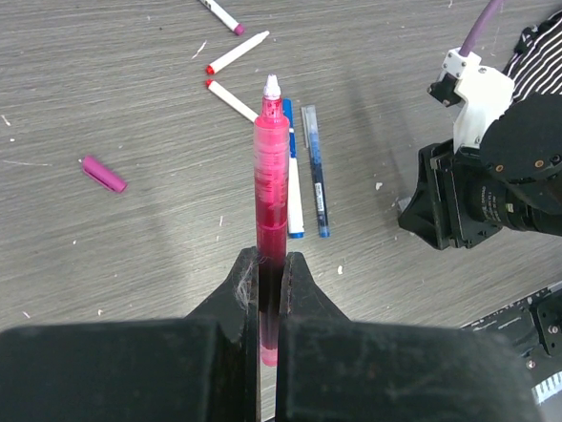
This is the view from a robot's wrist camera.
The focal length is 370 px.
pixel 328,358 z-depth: 3.5 centimetres
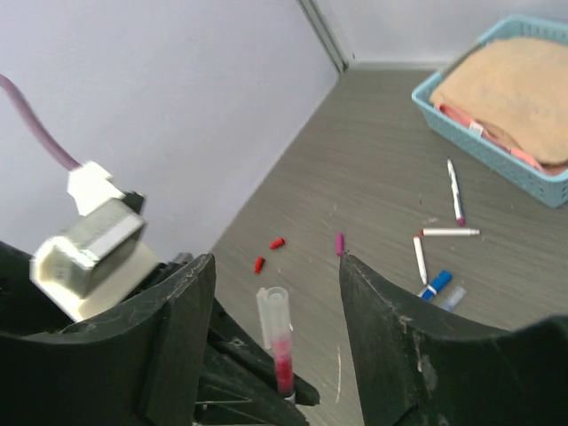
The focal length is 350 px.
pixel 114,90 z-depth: 66.2 centimetres
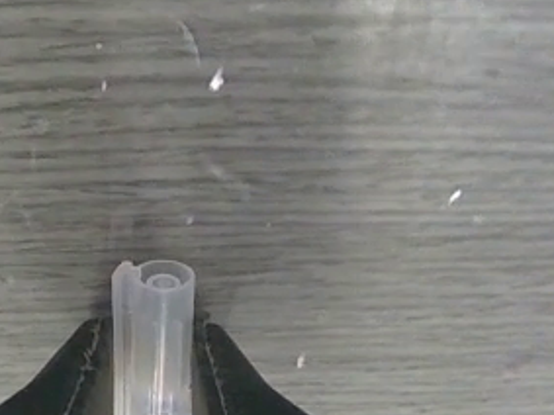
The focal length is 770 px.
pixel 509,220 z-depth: 15.2 centimetres
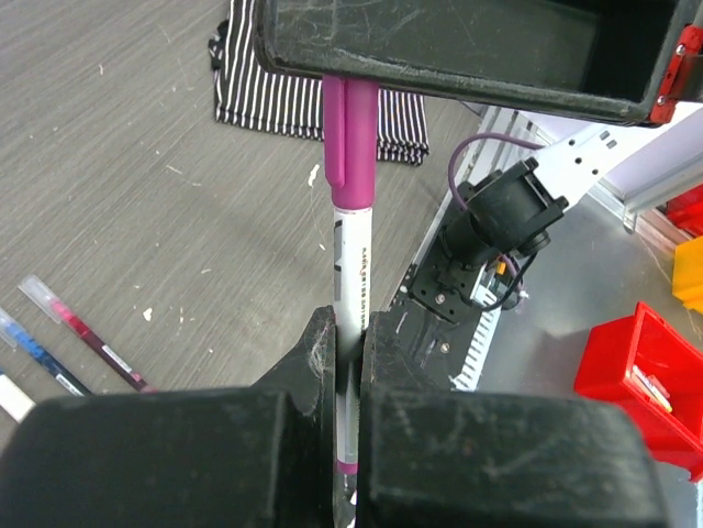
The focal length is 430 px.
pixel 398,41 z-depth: 8.5 centimetres
